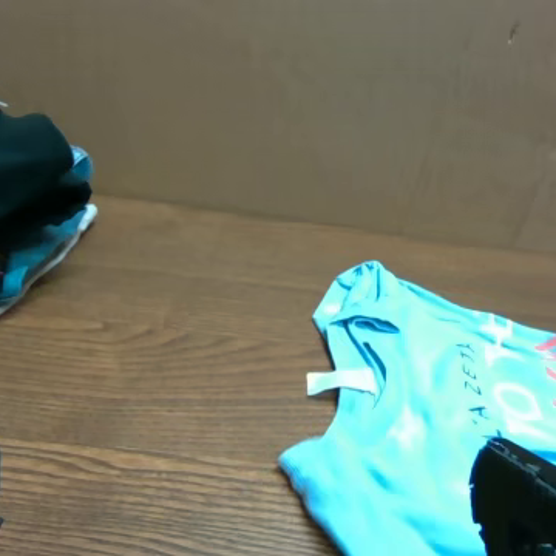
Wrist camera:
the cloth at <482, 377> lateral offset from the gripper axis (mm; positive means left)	-190
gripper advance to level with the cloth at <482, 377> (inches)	10
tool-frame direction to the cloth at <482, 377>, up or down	down
